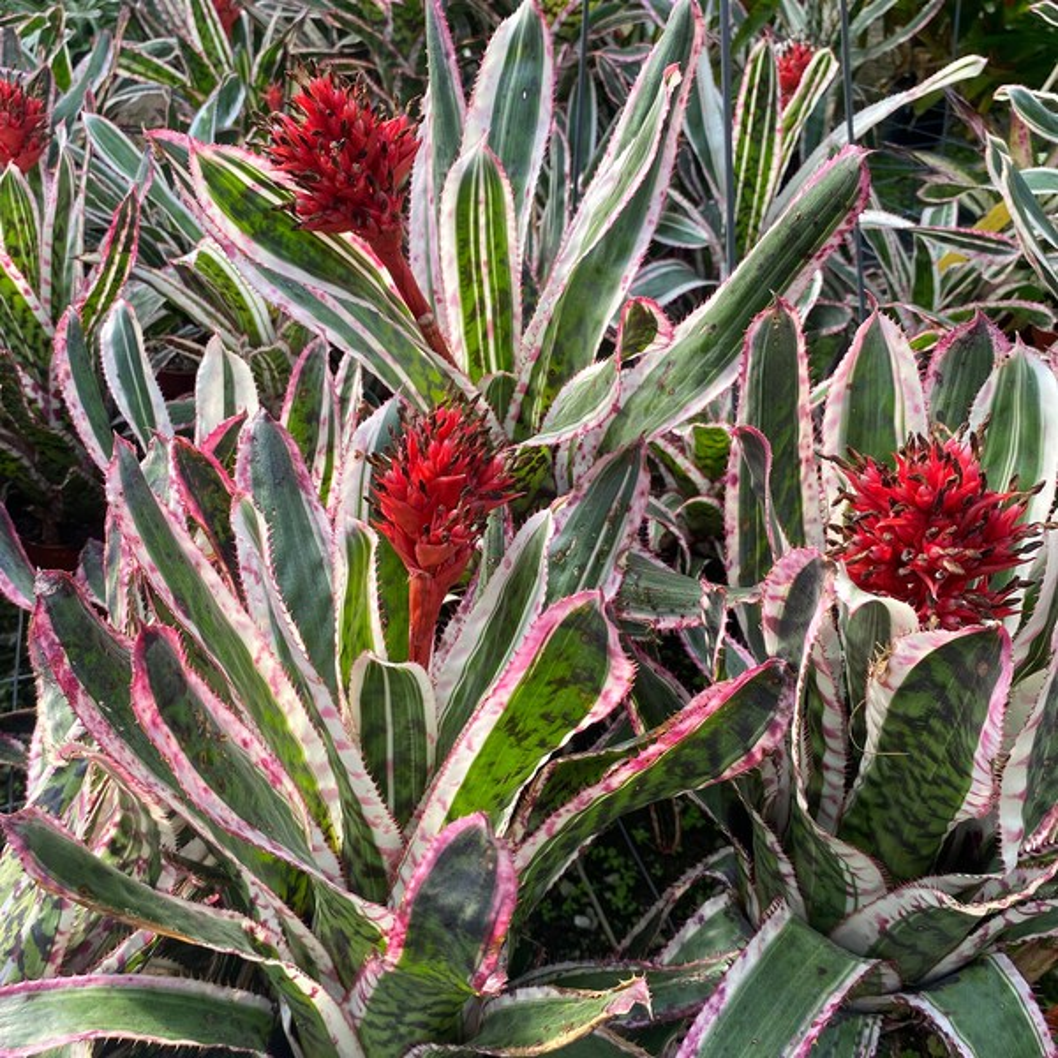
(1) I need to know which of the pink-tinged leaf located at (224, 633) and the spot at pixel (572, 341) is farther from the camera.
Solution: the spot at pixel (572, 341)
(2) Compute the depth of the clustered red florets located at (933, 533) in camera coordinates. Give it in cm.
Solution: approx. 76.6cm
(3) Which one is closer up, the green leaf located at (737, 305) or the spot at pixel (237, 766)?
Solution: the spot at pixel (237, 766)
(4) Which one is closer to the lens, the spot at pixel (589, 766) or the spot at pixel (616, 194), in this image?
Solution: the spot at pixel (589, 766)
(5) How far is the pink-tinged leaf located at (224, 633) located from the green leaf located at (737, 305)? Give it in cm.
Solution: approx. 35.4cm
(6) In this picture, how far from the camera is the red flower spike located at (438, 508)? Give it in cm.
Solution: approx. 77.6cm
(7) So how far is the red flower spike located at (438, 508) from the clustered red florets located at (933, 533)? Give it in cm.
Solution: approx. 22.3cm
